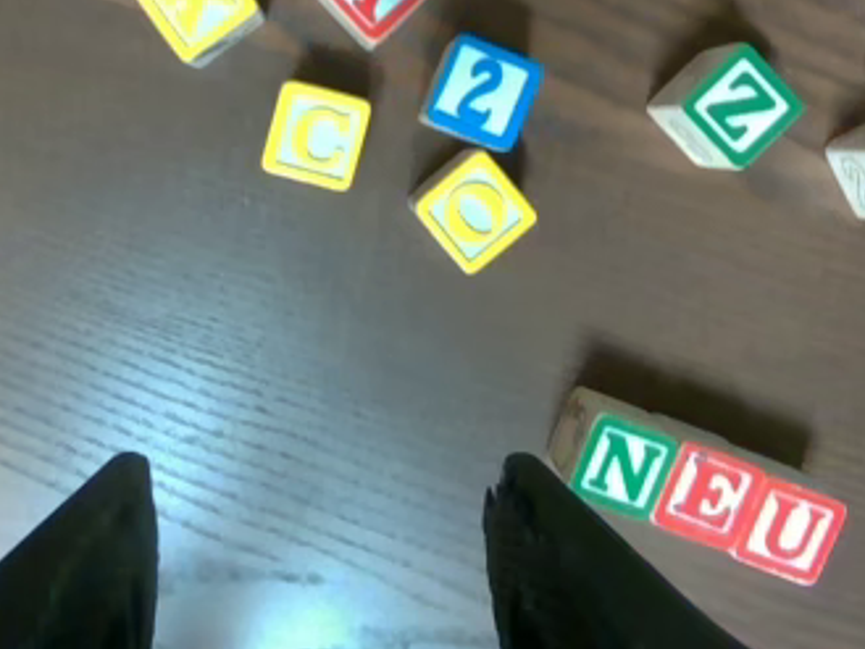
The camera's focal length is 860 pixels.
[request] How far in front of the tool tip does the yellow-faced cube at (474,211) sit along the gripper's axis, ignoring sideways offset? No need to be exact.
[reply] 18 cm
[request] Is the green-edged cube at (627,463) less than 10 cm away from the gripper tips or not? Write 1 for yes and 0 for no.
[reply] 0
[request] How far should the hand move laterally to line up with the yellow-faced cube at (474,211)? No need to be exact.
[reply] 5 cm to the right
